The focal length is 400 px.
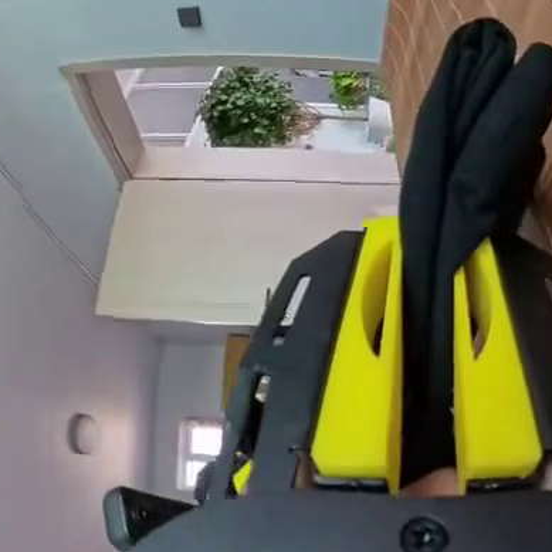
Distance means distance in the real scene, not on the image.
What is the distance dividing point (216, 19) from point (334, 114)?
1.77 meters

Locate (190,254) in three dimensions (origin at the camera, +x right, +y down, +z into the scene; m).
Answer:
(-0.508, -0.119, 2.411)

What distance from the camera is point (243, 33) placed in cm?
161.7

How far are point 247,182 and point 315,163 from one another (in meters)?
0.45

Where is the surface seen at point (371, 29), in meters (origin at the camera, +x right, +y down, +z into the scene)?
(0.341, -1.077, 1.504)

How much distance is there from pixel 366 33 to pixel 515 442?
1.86 metres

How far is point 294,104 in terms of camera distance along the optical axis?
297.2cm

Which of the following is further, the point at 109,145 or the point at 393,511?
the point at 109,145

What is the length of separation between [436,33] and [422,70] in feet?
0.35

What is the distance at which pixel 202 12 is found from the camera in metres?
1.54

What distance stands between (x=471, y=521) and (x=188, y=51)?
80.79 inches

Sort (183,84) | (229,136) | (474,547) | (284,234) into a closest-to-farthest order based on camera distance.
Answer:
(474,547) → (284,234) → (229,136) → (183,84)

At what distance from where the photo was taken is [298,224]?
7.705 feet

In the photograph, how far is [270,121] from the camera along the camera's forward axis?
289.6cm

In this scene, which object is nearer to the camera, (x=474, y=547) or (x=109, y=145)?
(x=474, y=547)

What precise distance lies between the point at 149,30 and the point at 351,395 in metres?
2.04

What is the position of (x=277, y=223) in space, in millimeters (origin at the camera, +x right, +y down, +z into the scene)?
(2, -307, 2375)

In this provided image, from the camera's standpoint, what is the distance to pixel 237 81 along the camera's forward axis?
2868 mm

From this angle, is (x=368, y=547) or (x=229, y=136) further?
(x=229, y=136)

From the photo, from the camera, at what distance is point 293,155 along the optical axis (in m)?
2.55

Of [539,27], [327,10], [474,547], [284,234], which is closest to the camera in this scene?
[474,547]

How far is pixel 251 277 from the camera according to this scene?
7.529 feet

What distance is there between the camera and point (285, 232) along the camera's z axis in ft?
7.71
